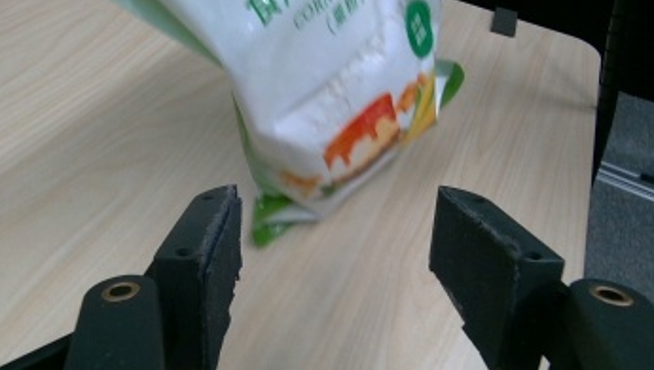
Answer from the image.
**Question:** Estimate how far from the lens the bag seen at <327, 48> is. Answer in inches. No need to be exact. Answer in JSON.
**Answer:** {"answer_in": 6}

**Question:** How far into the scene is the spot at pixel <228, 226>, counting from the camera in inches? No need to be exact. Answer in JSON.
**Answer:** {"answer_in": 3}

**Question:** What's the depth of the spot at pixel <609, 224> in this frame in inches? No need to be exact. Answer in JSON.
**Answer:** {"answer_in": 42}

